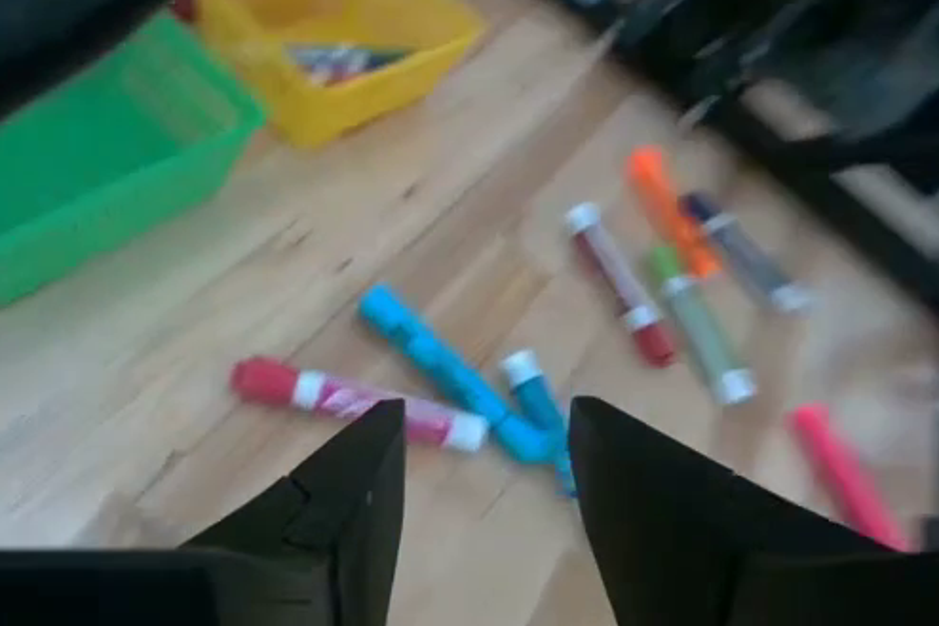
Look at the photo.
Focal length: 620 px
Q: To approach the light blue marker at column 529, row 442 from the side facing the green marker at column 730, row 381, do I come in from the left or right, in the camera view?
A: right
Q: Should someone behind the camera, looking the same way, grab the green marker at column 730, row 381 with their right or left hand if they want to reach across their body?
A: left
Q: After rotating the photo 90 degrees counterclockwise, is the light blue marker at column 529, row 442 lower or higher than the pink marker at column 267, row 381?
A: higher
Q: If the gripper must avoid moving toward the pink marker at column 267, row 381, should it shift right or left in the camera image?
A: right
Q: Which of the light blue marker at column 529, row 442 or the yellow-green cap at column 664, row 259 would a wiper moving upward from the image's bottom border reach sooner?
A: the light blue marker
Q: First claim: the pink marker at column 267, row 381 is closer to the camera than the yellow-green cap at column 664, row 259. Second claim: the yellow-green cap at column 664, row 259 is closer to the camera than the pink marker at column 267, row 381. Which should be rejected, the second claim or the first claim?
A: the second claim
